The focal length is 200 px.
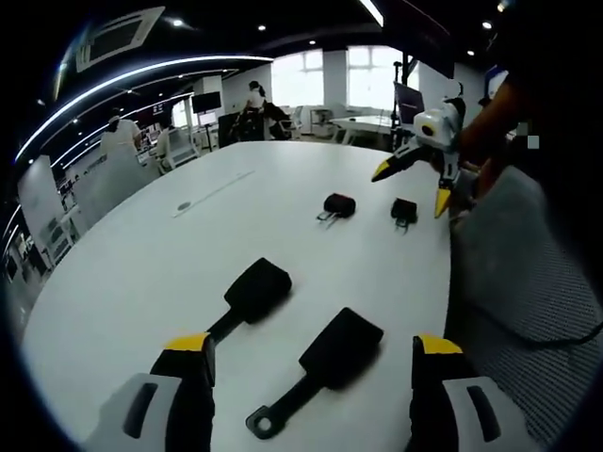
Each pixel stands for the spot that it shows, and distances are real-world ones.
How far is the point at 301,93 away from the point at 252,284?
540.9 centimetres

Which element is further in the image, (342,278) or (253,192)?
(253,192)

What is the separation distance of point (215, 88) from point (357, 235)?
6062 millimetres

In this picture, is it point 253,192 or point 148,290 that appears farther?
point 253,192

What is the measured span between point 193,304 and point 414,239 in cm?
35.3

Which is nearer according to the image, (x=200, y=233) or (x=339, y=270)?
(x=339, y=270)

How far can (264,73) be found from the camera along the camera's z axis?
13.416ft

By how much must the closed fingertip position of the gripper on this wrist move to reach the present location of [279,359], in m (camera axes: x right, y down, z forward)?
(-0.035, 0.064, 0.061)

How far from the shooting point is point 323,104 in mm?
4020

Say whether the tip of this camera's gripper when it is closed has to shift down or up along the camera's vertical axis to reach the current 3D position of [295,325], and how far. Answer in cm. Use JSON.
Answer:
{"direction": "down", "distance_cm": 3.7}

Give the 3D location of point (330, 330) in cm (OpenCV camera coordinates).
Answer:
(1.9, 8.6, 17.3)

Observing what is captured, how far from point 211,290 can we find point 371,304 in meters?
0.210

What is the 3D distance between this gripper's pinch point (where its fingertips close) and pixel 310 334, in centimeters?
9.3

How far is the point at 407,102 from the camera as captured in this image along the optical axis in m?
0.756

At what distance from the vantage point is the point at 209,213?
39.8 centimetres

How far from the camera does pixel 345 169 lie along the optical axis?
55.9 centimetres

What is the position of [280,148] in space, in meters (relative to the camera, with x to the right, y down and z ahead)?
(-0.129, -0.397, 0.801)

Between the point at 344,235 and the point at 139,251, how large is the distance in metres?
0.416

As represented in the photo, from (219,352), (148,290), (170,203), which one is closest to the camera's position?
(219,352)

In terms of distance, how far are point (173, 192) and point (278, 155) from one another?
1.315ft

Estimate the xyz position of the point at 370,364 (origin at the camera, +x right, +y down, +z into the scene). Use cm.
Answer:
(6.1, 12.7, 16.6)

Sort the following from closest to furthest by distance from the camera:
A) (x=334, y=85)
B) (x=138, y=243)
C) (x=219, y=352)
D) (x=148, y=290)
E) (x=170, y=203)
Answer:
(x=219, y=352)
(x=148, y=290)
(x=138, y=243)
(x=170, y=203)
(x=334, y=85)

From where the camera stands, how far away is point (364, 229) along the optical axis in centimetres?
33.3

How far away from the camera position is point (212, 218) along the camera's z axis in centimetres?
38.0

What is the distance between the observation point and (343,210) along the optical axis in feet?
1.166

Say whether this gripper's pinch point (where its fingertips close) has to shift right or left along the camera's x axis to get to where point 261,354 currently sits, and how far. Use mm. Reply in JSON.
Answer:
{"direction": "left", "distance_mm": 54}

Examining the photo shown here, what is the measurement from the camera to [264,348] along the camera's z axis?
18.5 centimetres
